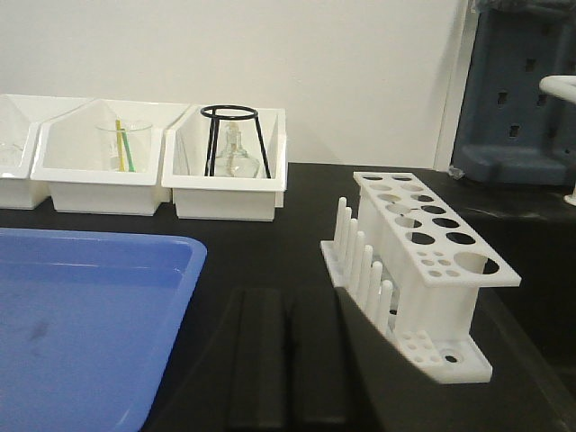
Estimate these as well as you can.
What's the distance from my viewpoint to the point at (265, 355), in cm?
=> 8.5 cm
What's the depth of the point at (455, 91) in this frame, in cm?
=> 79.1 cm
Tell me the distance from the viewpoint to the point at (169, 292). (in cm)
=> 43.6 cm
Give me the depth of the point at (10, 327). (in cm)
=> 38.1 cm
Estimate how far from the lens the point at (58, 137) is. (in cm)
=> 59.5 cm
